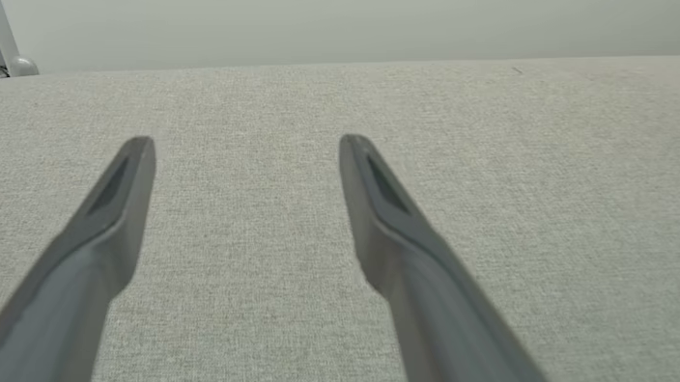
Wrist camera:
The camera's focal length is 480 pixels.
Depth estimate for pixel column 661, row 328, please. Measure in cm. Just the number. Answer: 27.2
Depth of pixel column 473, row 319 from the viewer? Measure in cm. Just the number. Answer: 7.1
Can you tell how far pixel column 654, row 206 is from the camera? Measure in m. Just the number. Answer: 0.335
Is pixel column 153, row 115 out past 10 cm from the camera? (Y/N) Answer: Y
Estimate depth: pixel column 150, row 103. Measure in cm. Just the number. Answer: 37.2
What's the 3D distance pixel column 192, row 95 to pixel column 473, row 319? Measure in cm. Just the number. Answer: 36.1
